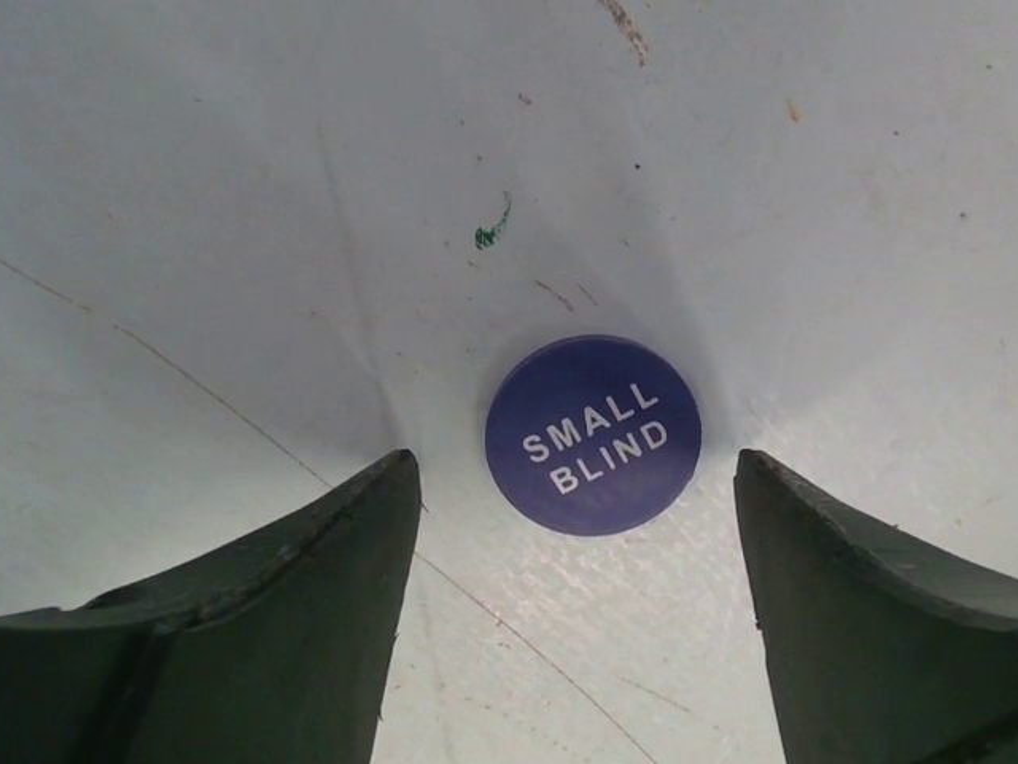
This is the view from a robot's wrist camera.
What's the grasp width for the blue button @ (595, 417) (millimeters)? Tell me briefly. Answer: Width-wise, the blue button @ (595, 417) comes in at 47 mm.
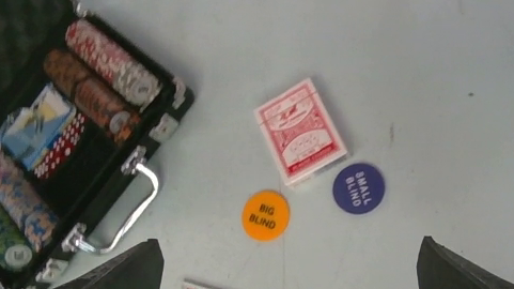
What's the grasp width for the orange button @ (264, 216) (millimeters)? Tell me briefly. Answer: Width-wise, the orange button @ (264, 216) comes in at 47 mm.
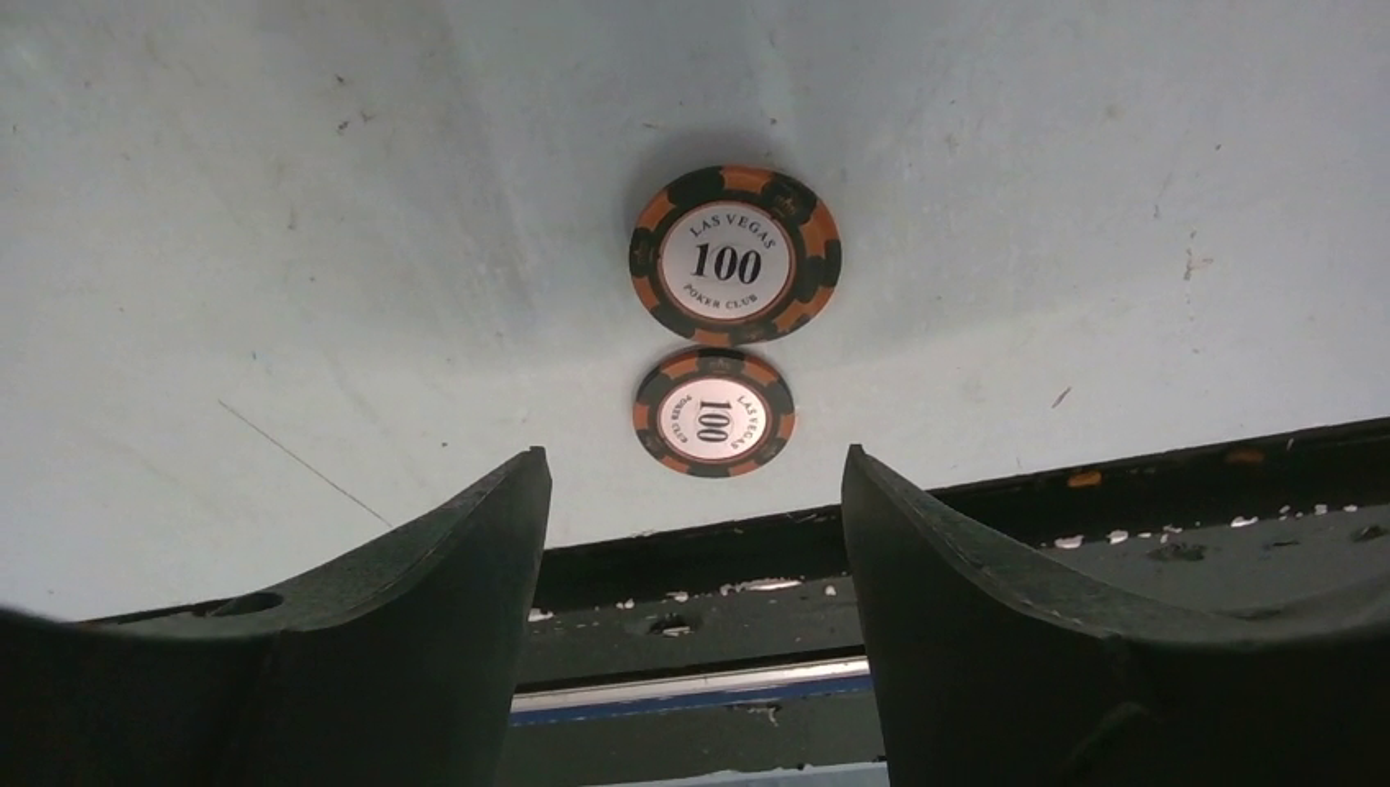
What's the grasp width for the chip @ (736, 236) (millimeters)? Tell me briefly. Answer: Width-wise, the chip @ (736, 236) comes in at 43 mm.
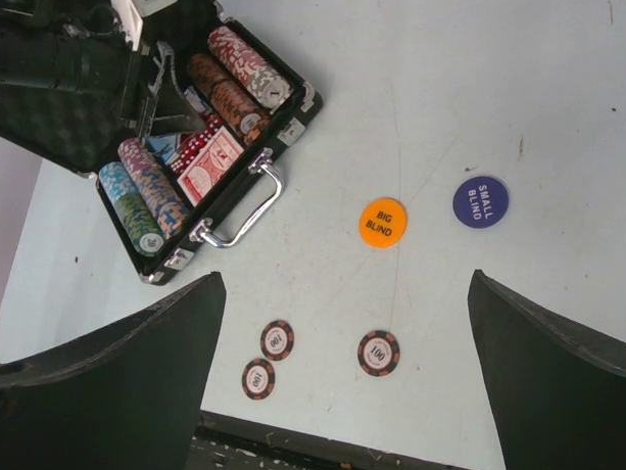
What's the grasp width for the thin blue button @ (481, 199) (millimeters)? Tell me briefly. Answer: Width-wise, the thin blue button @ (481, 199) comes in at 47 mm.
